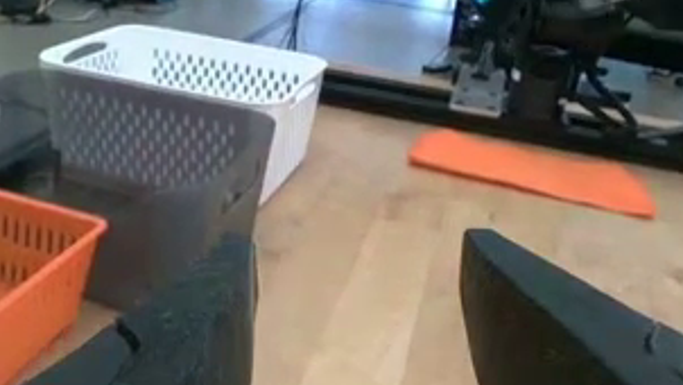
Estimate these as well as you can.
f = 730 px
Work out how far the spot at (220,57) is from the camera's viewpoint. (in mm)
I'd estimate 624mm.

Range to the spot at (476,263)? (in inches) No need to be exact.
4in from the camera.

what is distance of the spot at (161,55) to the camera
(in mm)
Roughly 636mm.

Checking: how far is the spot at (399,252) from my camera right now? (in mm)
I'd say 498mm.

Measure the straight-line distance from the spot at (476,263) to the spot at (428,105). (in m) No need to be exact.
Approximately 0.66m.

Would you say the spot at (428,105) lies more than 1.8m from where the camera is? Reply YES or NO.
NO

